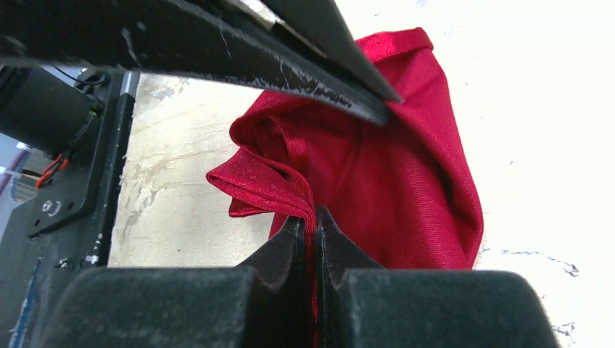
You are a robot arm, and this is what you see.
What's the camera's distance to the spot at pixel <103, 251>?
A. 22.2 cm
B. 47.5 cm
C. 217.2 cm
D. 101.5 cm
A. 22.2 cm
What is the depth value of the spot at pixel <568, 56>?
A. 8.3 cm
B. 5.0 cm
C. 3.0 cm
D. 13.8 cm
D. 13.8 cm
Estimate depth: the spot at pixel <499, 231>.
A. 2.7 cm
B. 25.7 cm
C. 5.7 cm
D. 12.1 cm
D. 12.1 cm
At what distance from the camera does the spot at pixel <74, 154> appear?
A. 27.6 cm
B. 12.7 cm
A. 27.6 cm
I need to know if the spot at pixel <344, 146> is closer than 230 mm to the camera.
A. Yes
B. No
A. Yes
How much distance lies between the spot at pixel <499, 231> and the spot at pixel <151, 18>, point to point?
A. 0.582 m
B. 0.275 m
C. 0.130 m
C. 0.130 m
